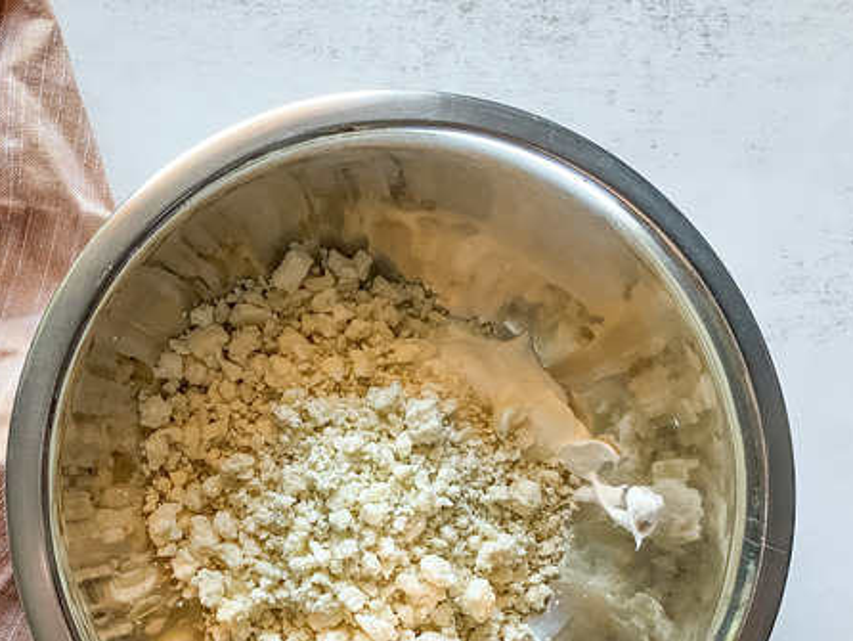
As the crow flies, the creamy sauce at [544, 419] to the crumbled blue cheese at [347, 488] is 65 mm.
